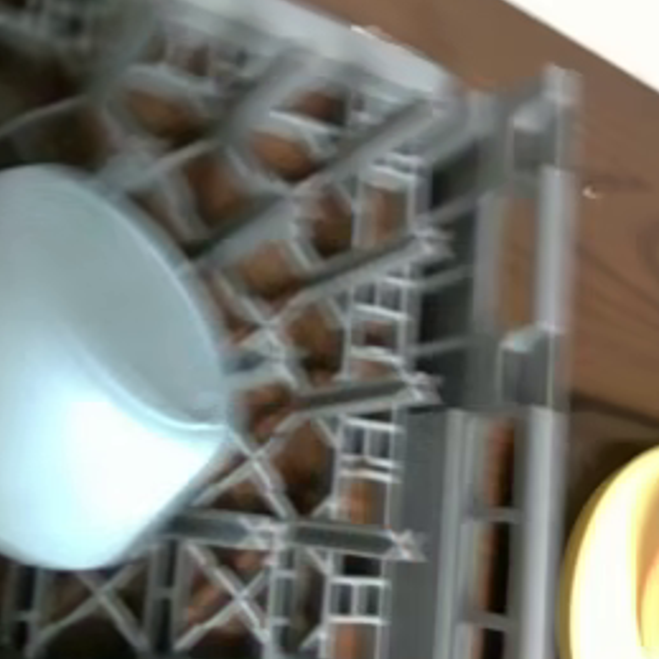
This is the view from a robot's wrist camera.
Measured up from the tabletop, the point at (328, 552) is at 2 centimetres.
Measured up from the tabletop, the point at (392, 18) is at 0 centimetres.
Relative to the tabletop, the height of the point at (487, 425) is 7 centimetres.
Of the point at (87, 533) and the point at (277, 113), the point at (87, 533) is higher.
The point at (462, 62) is 0 centimetres above the tabletop.
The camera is 33 centimetres above the tabletop.
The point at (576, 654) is 2 centimetres above the tabletop.
